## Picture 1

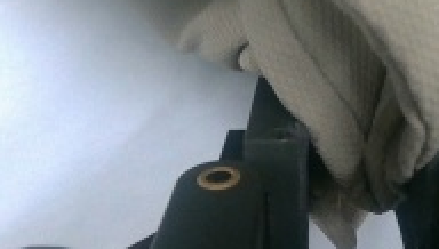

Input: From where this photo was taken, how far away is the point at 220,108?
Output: about 10.9 cm
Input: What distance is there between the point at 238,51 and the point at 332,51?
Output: about 1.9 cm
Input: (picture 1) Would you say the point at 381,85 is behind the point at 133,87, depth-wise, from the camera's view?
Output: nope
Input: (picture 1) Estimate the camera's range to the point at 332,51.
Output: about 8.5 cm
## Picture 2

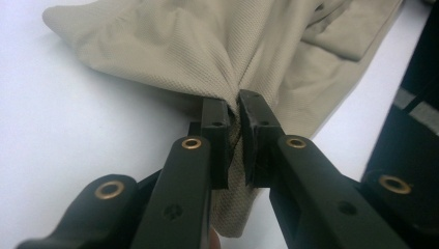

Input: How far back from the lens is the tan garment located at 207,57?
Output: about 11.4 cm
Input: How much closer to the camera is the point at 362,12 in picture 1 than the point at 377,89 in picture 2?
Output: 11.2 cm
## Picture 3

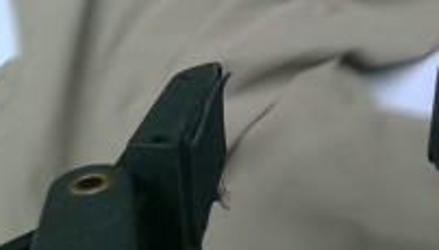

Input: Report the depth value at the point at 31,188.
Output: about 19.3 cm
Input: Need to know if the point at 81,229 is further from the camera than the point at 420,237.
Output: nope
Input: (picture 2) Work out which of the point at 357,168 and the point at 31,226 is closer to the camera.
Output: the point at 31,226
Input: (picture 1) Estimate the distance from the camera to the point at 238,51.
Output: about 9.7 cm
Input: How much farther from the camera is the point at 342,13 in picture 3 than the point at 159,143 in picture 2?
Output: 9.5 cm
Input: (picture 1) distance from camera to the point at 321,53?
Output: about 8.6 cm
